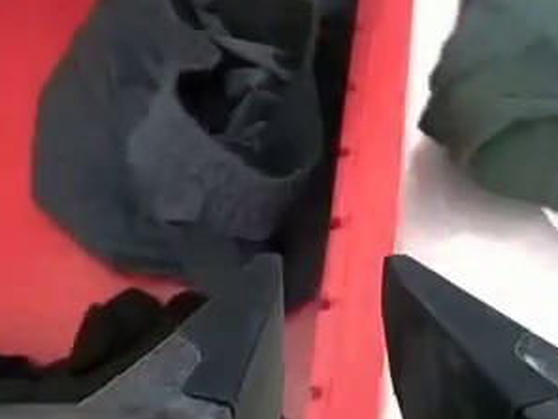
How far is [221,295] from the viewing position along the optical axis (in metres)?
0.089

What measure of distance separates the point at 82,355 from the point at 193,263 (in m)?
0.087

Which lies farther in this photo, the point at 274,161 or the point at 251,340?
the point at 274,161

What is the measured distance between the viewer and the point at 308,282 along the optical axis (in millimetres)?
396

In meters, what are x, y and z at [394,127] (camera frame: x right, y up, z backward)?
(0.047, 0.034, -0.249)

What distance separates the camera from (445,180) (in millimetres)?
479

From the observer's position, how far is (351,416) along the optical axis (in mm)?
202

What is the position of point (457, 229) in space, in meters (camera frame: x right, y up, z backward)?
(0.134, -0.015, -0.462)

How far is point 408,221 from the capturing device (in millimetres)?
468

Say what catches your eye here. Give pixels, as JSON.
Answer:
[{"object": "charcoal garment", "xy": [176, 117]}]

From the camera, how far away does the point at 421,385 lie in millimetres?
86

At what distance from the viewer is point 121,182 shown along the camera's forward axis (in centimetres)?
42.2

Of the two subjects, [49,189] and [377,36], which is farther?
[49,189]

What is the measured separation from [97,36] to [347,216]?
1.006 ft

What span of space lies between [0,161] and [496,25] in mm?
378

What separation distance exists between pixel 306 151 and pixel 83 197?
0.173m

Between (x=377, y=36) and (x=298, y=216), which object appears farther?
(x=298, y=216)

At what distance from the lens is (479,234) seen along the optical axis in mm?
460
